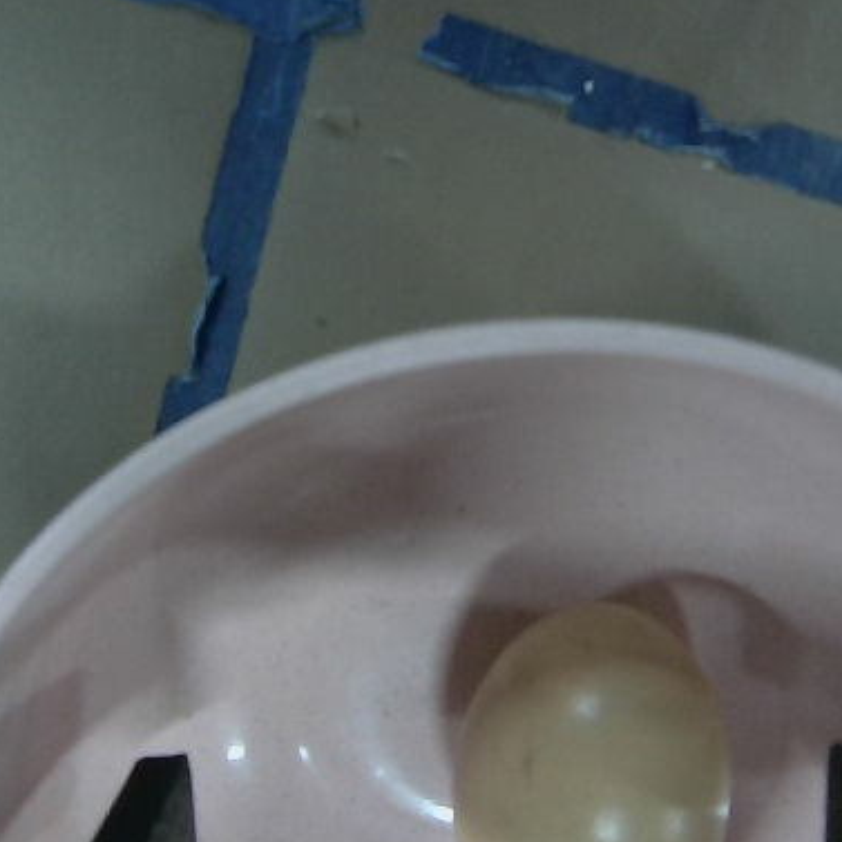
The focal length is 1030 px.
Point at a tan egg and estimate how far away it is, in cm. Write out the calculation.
Position in the image: (595, 771)
Edge pixels: (456, 770), (731, 770)
Span in the image = 731 - 456 = 275 px
True span: about 4.1 cm
Distance = focal length * true span / span in the image = 1030 * 4.1 / 275 = 15.4 cm
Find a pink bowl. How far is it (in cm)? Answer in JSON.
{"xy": [257, 537], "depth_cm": 16.3}
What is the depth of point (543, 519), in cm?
17.0
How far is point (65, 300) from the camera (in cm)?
16.8
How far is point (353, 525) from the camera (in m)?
0.17
